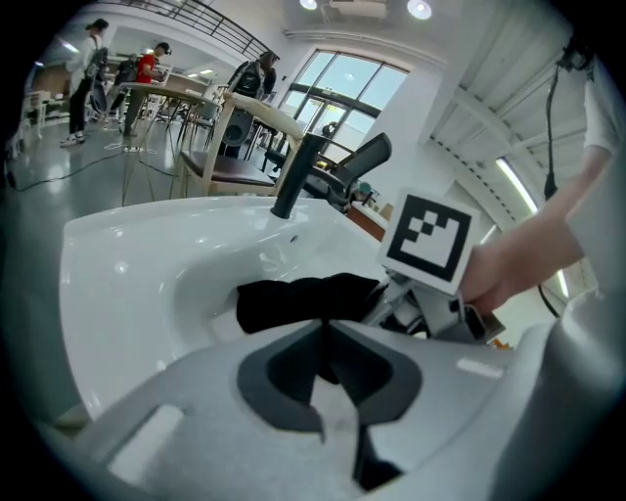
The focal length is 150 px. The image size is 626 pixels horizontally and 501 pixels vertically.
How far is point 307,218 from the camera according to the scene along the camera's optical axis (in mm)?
394

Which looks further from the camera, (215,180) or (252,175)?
(252,175)

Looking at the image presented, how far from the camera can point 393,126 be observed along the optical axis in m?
2.80

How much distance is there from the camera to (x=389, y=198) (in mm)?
3452

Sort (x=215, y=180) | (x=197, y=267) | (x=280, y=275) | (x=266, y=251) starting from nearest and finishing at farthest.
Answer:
1. (x=197, y=267)
2. (x=266, y=251)
3. (x=280, y=275)
4. (x=215, y=180)

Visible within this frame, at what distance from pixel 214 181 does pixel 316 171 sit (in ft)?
1.32

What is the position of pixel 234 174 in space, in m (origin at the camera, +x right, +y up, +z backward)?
(-0.345, 0.305, -0.516)

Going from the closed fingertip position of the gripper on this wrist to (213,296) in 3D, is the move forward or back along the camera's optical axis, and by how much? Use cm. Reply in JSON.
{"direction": "forward", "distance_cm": 7.5}

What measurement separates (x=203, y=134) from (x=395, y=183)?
4216 millimetres

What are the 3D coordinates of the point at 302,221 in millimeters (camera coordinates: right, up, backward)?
(-41, 70, -367)

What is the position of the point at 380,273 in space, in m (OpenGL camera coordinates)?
(0.214, -0.085, -0.496)

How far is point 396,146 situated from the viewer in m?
2.96

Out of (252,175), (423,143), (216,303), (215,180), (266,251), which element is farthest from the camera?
(423,143)

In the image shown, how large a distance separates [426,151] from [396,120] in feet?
3.49

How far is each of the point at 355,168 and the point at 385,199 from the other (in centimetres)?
290.6

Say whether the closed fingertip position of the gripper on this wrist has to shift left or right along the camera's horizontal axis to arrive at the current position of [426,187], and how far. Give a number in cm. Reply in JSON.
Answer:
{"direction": "right", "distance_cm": 268.8}

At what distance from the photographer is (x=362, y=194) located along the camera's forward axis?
7.389ft

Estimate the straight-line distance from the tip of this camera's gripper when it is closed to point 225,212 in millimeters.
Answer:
225

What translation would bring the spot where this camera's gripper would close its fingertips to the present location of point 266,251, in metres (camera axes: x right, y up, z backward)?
(-0.104, 0.049, -0.150)

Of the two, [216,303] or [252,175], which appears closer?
[216,303]

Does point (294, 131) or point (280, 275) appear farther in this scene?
point (294, 131)

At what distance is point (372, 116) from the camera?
3.13 metres

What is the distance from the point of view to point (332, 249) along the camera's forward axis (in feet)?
1.77

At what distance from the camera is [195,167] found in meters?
0.43

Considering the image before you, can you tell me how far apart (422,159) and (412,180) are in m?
0.61

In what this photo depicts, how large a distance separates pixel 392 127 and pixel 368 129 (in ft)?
2.37

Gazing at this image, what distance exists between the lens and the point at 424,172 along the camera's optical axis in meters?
2.96
